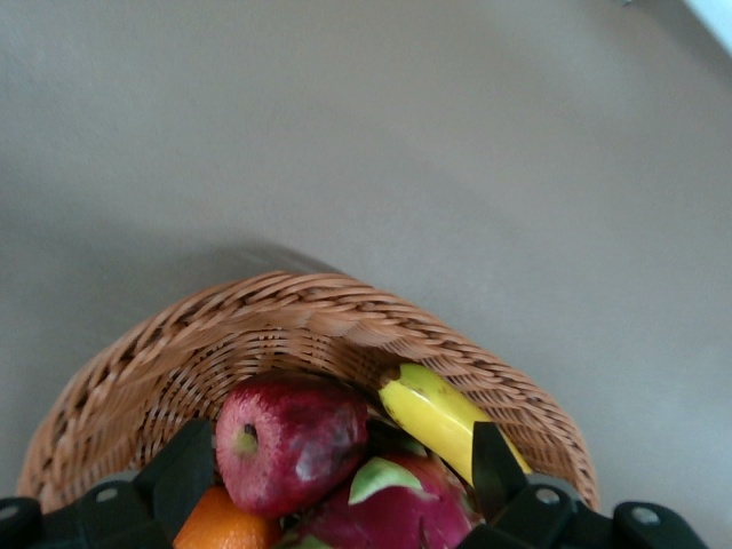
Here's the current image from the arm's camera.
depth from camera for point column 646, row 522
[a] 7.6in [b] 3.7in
[b]
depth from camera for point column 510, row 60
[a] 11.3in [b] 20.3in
[a]
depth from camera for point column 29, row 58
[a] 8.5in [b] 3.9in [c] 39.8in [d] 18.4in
[a]
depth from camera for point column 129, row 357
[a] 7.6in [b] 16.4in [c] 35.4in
[a]
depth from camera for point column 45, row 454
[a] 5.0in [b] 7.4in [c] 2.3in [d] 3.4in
[b]
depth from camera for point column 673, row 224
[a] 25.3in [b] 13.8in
[b]
